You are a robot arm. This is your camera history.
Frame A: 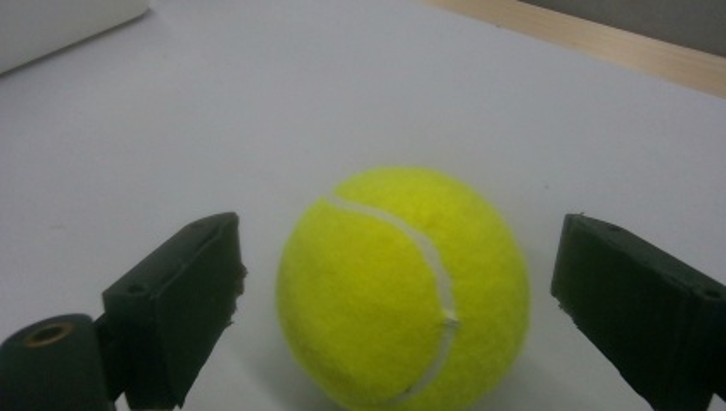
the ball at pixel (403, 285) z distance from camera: 7.7 cm
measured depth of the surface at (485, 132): 19.6 cm
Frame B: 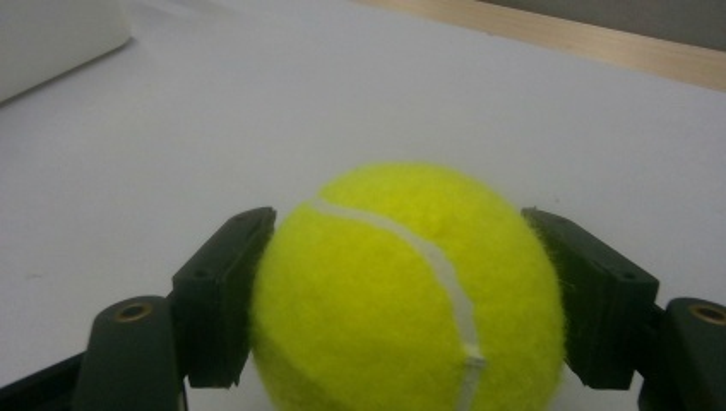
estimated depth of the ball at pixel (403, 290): 6.4 cm
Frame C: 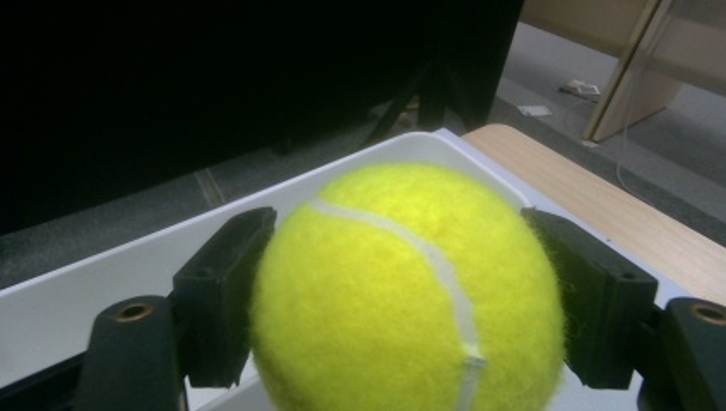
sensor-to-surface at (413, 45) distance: 132.7 cm
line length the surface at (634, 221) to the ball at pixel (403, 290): 38.6 cm
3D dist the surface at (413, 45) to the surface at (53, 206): 123.1 cm
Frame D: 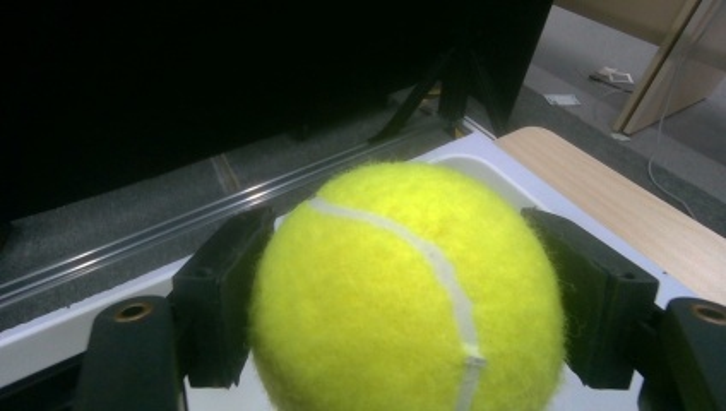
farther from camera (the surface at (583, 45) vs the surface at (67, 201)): the surface at (583, 45)
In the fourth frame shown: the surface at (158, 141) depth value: 106.8 cm
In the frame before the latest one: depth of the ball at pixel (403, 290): 4.8 cm
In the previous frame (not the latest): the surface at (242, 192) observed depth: 126.6 cm
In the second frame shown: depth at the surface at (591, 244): 7.8 cm
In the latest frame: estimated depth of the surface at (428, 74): 127.9 cm
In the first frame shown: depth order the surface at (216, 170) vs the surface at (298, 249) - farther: the surface at (216, 170)
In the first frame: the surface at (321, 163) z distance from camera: 18.4 cm
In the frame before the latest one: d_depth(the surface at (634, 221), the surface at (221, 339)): 27.9 cm
